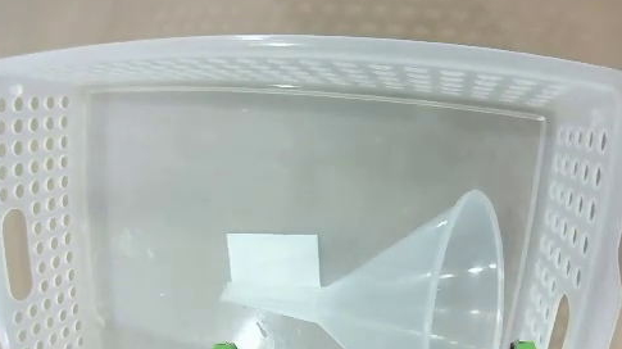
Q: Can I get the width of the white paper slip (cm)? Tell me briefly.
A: The white paper slip: about 2.8 cm.
